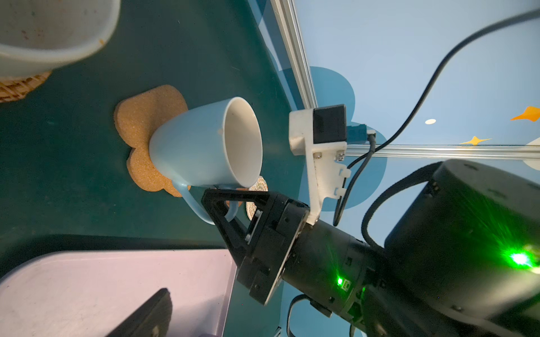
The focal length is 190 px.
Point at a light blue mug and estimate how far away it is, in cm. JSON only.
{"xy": [193, 146], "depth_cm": 16.4}
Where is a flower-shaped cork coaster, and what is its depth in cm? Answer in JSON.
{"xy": [146, 117], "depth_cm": 19.9}
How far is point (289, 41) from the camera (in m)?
0.364
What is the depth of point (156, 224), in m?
0.227
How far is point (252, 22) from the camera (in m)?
0.362
